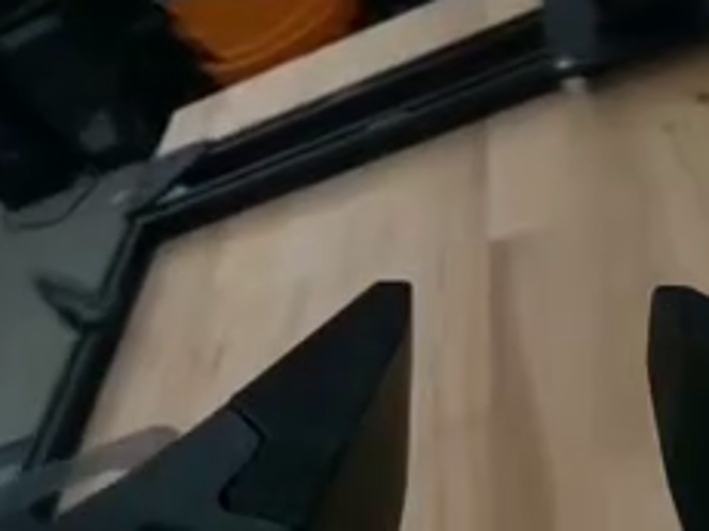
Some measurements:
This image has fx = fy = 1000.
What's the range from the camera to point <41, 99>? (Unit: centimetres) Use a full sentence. From the lens, point <41, 99> is about 288.9 cm away.
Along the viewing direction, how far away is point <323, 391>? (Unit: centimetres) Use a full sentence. Looking through the camera, point <323, 391> is about 7.9 cm away.
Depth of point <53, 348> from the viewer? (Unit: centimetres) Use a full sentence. The range from the camera to point <53, 348> is 246.7 cm.
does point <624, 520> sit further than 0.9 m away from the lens no
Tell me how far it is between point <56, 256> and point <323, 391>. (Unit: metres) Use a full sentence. The actual distance between point <56, 256> and point <323, 391> is close to 2.850 m.
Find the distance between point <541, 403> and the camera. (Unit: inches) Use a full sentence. In this image, the depth of point <541, 403> is roughly 16.8 in.
